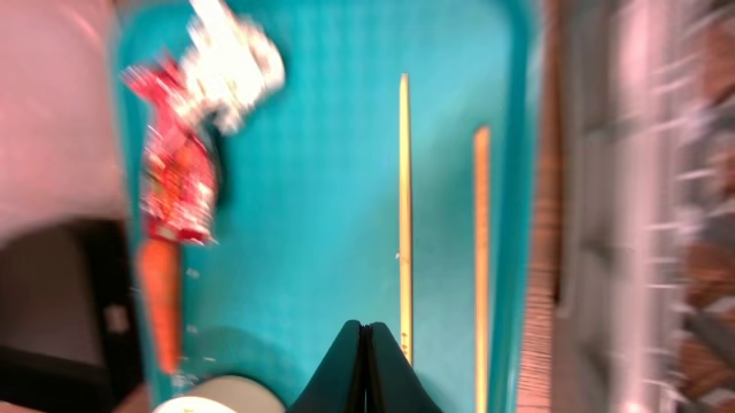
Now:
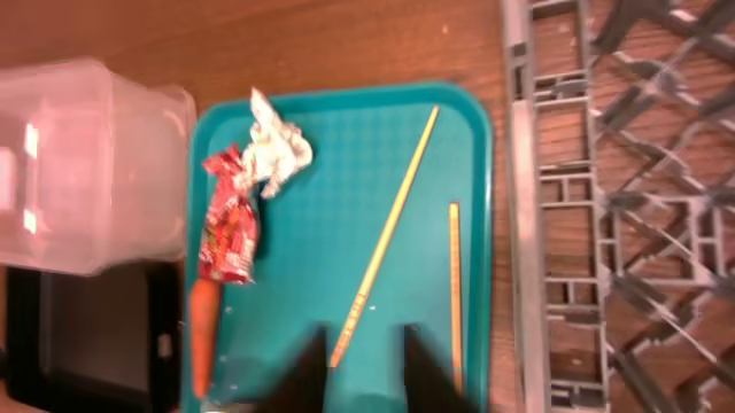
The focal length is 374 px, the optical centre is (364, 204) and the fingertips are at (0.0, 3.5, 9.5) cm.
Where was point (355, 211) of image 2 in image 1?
[347, 143]
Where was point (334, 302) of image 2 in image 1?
[325, 258]
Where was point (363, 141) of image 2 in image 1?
[354, 45]
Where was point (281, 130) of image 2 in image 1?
[237, 31]
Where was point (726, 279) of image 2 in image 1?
out of view
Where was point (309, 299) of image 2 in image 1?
[293, 257]
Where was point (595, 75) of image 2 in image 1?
out of view
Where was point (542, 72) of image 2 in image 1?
out of view
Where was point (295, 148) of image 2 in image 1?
[259, 57]
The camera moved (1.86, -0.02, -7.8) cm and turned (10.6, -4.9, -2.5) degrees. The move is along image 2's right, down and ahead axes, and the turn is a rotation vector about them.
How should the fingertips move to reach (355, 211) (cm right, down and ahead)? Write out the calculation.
Same point in image 1: (347, 143)
Lens distortion: small
Corrected for the turn = (347, 143) rotated by (-10.6, 4.9, 2.5) degrees = (380, 213)
Shift in x = 380 − 355 = 25 px
Pixels from centre = 380 − 364 = 16 px
Depth = (focal length × move right − pixels from centre × move ahead) ÷ shift = (374 × 1.86 − 16 × (-7.8)) ÷ 25 = (695.64 − (-124.8)) ÷ 25 = 820.44 ÷ 25 = 32.8 cm
Right of the camera = (x − centre x) × depth ÷ focal length = (355 − 364) × 32.8 ÷ 374 = -0.8 cm
Down from the camera = (y − centre y) × depth ÷ focal length = (211 − 204) × 32.8 ÷ 374 = 0.6 cm
From the fingertips = (right, down, depth) − fingertips = (-0.8, 0.6, 32.8) − (0.0, 3.5, 9.5) = (-0.8, -2.9, 23.3) cm
If I closed now, would that point be between the fingertips? no
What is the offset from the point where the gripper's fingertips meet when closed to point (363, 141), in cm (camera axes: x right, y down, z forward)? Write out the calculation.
Same point in image 1: (354, 45)
Lens distortion: small
Corrected for the turn = (354, 45) rotated by (-10.6, 4.9, 2.5) degrees = (391, 122)
Shift in x = 391 − 363 = 28 px
Pixels from centre = 391 − 364 = 27 px
Depth = (focal length × move right − pixels from centre × move ahead) ÷ shift = (374 × 1.86 − 27 × (-7.8)) ÷ 28 = (695.64 − (-210.6)) ÷ 28 = 906.24 ÷ 28 = 32.4 cm
Right of the camera = (x − centre x) × depth ÷ focal length = (363 − 364) × 32.4 ÷ 374 = -0.1 cm
Down from the camera = (y − centre y) × depth ÷ focal length = (141 − 204) × 32.4 ÷ 374 = -5.5 cm
From the fingertips = (right, down, depth) − fingertips = (-0.1, -5.5, 32.4) − (0.0, 3.5, 9.5) = (-0.1, -9.0, 22.9) cm
If I closed now, would that point be between the fingertips? no
